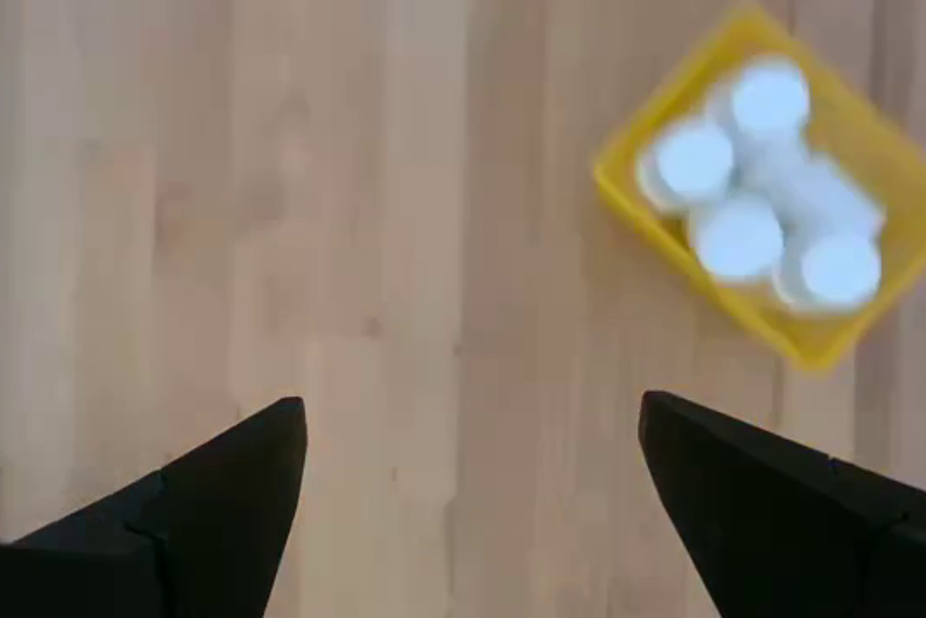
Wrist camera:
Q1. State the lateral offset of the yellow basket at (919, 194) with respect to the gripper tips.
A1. 24.8 cm to the right

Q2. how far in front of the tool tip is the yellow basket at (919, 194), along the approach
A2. 19.1 cm

